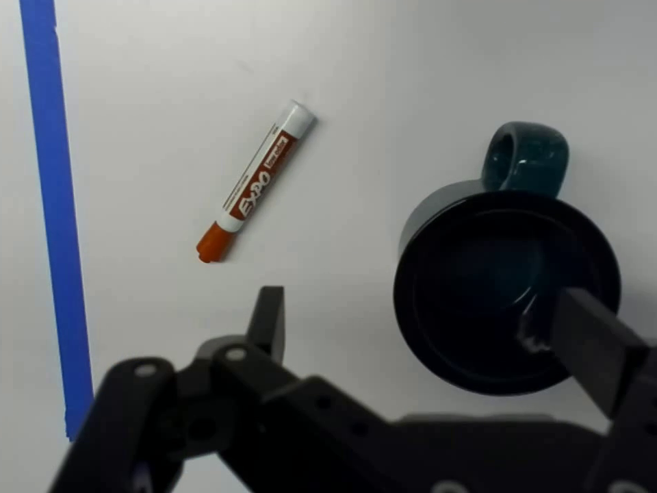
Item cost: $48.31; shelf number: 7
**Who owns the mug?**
I can't tell from the photo who owns the mug.

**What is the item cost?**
$48.31

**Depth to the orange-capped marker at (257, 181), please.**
32.0 cm.

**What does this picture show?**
It shows an Expo marker with an orange cap and a dark mug on a white surface, with a strip of blue tape on the left and black gripper parts at the bottom.

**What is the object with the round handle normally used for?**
It is a mug, normally used for drinking things like coffee or tea.

